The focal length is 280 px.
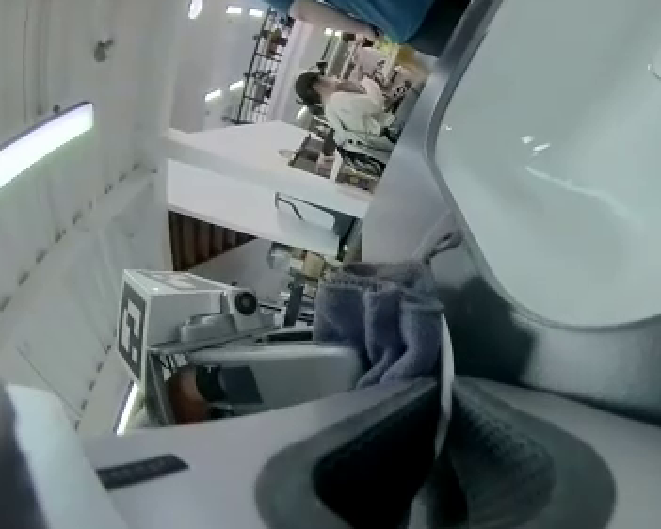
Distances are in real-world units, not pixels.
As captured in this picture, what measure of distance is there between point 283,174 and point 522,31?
2979 millimetres

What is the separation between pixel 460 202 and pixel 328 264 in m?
3.729

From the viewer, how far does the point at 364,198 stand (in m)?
3.108

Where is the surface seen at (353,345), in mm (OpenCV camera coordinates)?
(10, 40, 141)

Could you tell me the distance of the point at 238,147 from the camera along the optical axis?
10.352 feet

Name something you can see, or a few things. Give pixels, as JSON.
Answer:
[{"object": "cloth", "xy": [370, 320]}]

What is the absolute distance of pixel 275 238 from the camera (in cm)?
373.7

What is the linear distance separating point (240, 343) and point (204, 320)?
2.8 cm

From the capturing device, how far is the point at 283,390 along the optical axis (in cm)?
14.3

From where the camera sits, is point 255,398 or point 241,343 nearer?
point 255,398

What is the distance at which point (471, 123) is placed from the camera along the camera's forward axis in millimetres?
233

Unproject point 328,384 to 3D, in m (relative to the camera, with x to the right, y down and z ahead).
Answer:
(-0.003, 0.059, 0.140)

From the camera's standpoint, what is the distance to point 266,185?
10.069ft

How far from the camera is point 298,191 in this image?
10.106 feet

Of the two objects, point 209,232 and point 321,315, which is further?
point 209,232

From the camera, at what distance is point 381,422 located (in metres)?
0.077

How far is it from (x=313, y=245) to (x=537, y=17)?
3680mm

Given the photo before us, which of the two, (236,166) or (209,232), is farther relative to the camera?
(209,232)
